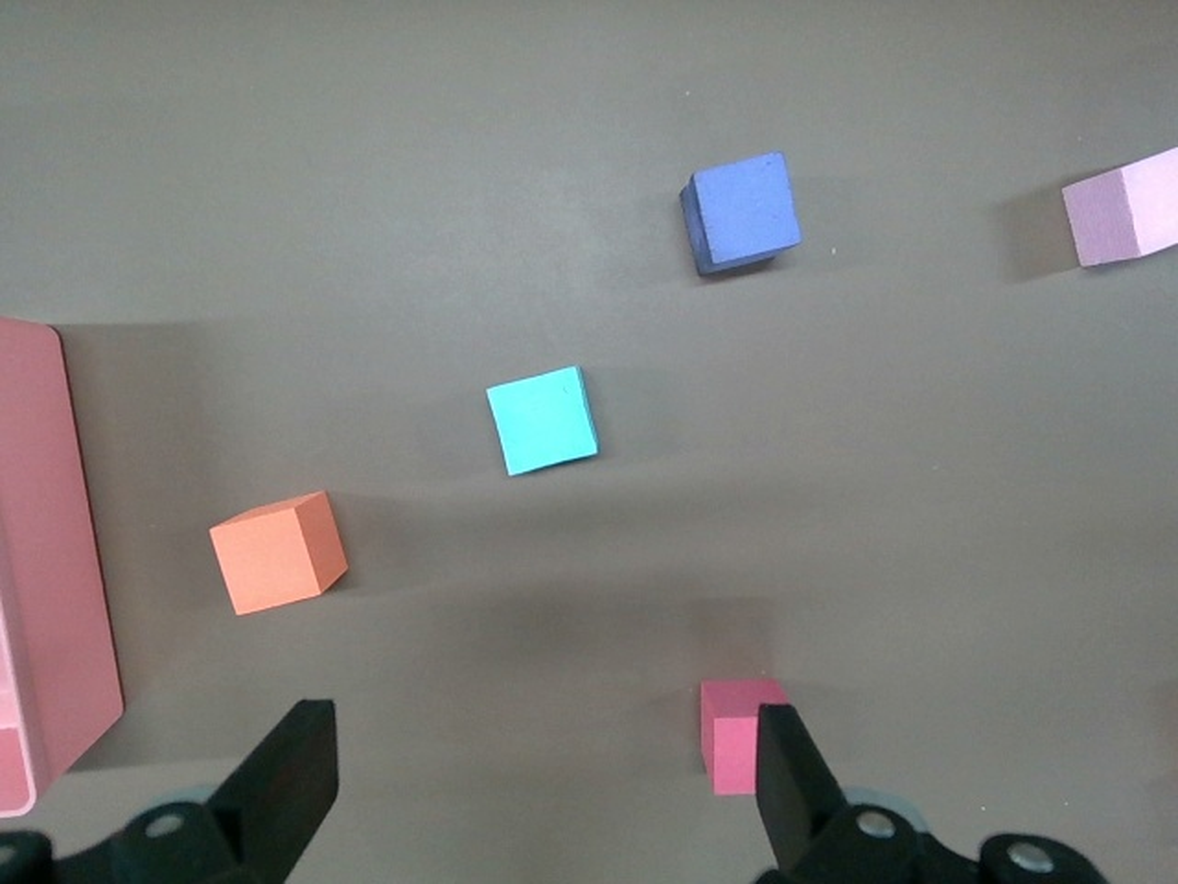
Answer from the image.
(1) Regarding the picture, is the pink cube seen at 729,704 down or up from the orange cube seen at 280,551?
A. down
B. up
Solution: A
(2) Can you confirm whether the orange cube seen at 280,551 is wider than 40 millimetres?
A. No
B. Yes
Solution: B
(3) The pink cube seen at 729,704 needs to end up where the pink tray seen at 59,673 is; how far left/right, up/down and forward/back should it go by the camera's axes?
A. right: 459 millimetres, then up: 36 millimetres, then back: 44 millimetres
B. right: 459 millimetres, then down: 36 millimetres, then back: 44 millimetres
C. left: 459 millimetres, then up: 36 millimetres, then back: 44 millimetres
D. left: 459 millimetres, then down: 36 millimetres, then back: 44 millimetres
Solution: C
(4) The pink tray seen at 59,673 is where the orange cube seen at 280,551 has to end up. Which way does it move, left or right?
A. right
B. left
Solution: B
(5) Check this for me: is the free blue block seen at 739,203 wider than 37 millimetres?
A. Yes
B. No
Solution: A
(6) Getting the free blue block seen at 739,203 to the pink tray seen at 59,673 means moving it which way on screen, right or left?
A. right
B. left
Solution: B
